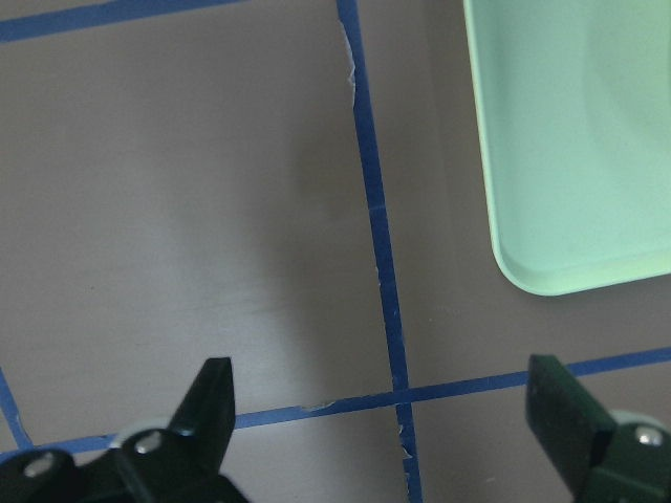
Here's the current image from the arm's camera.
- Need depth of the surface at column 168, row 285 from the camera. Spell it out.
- twenty-eight centimetres
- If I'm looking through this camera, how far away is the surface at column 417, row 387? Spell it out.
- thirty-one centimetres
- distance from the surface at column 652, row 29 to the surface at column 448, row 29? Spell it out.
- eleven centimetres
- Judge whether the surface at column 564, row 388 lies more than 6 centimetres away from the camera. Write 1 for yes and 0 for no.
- 1
